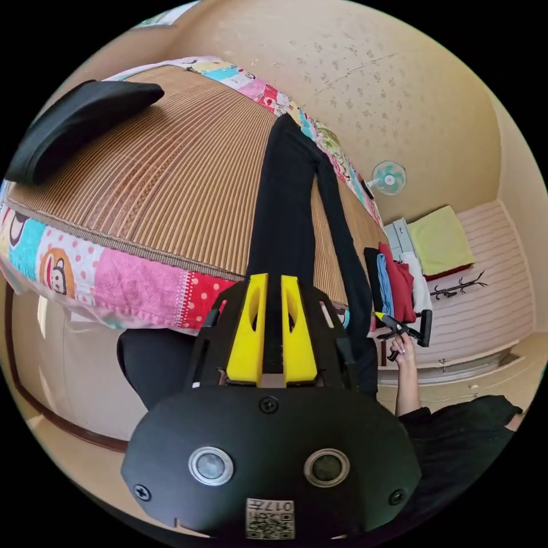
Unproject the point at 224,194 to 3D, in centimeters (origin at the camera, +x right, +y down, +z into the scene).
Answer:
(-10.2, -17.1, 28.4)

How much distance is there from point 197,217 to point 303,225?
27.8 centimetres

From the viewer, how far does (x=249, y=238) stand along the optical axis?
0.970 feet

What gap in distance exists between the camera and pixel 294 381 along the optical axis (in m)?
0.061

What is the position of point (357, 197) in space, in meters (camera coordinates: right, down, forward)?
(0.635, -0.643, 1.054)

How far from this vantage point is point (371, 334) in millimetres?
652

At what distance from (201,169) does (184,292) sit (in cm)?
25.4

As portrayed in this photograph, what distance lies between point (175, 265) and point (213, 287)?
66 mm

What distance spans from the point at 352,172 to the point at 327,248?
4.544 ft

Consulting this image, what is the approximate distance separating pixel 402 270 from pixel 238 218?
0.906 metres

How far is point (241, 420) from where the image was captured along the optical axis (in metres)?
0.041

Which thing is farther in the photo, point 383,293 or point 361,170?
point 361,170

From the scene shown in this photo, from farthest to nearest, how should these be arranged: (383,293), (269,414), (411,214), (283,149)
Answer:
(411,214), (383,293), (283,149), (269,414)

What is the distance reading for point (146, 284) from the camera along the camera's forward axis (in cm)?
17.5

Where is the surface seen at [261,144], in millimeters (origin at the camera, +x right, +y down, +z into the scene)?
(-44, -440, 410)

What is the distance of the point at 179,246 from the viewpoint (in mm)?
213

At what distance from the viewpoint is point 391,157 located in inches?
47.72

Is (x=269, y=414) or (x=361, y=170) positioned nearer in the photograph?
(x=269, y=414)

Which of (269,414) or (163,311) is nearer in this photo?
(269,414)

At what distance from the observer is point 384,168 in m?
1.185

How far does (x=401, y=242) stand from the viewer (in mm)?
2007

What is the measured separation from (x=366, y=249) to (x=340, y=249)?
13.35 inches

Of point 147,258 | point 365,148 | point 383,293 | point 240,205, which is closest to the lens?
point 147,258
